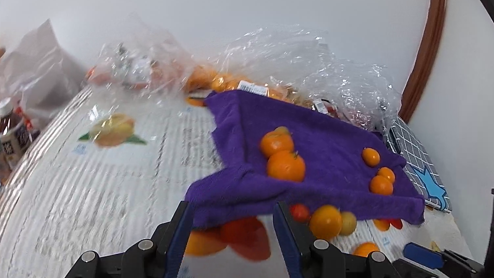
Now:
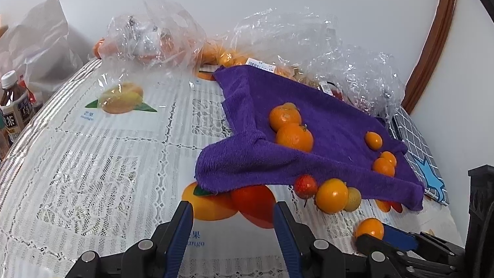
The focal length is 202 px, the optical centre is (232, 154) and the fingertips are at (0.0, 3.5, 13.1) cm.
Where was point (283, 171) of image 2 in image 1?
[273, 202]
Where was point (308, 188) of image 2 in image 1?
[300, 217]
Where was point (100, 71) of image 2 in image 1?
[92, 101]
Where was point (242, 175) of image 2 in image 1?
[232, 208]
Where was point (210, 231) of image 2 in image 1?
[200, 266]
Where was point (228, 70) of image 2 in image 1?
[219, 96]
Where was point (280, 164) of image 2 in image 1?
[269, 197]
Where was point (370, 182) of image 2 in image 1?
[365, 204]
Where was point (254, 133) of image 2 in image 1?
[241, 167]
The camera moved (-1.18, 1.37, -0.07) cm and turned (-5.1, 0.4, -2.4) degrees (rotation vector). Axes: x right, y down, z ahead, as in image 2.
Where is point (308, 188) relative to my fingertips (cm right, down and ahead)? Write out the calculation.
Match in image 1: (300, 217)
Lens distortion: small
Without the rotation = (300, 217) rotated by (5.1, -0.4, 2.4) degrees = (295, 200)
Disparity in x = 295 - 308 = -13 px
Pixels from centre = 295 - 232 = 63 px
Depth = (focal length * move right - pixels from centre * move ahead) / disparity = (202 * (-1.18) - 63 * (-0.07)) / (-13) = (-238.36 - (-4.41)) / (-13) = -233.95 / (-13) = 18.0 cm
Right of the camera: about 7.2 cm
Down from the camera: about 3.3 cm
Offset = (right, down, depth) - fingertips = (7.2, 3.3, 18.0) - (0.0, 3.5, 13.1) = (7.2, -0.2, 4.9) cm
Would the fingertips close on that exact spot? no
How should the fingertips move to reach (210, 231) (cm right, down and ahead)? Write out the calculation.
Match in image 1: (200, 266)
Lens distortion: too large to triangulate
Estimated depth: about 13.5 cm
Right of the camera: about -1.6 cm
Down from the camera: about 5.5 cm
Offset = (right, down, depth) - fingertips = (-1.6, 5.5, 13.5) - (0.0, 3.5, 13.1) = (-1.6, 2.0, 0.4) cm
Would the fingertips close on that exact spot? no
